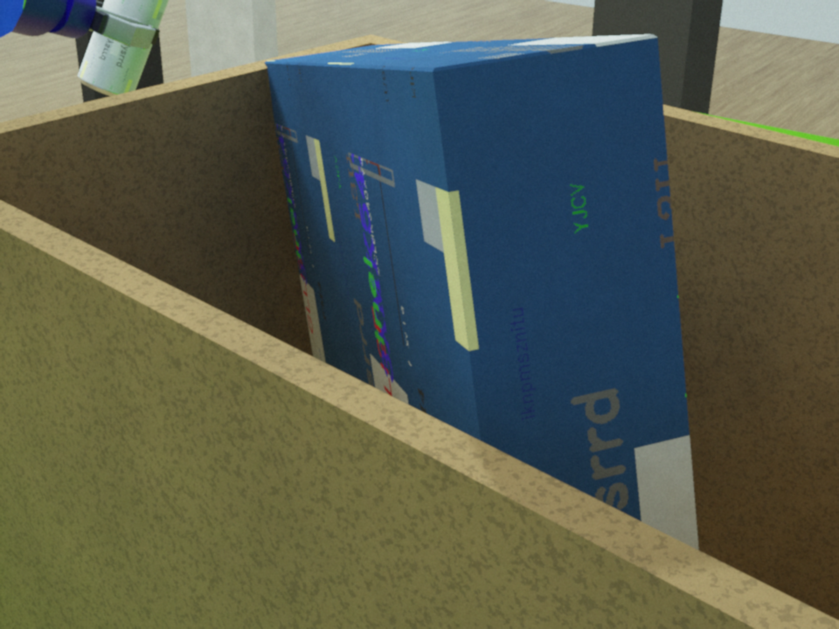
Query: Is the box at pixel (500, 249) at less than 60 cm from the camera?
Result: yes
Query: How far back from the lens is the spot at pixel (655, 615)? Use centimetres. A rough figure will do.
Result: 22
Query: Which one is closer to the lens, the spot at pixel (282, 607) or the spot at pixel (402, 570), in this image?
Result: spot at pixel (402, 570)
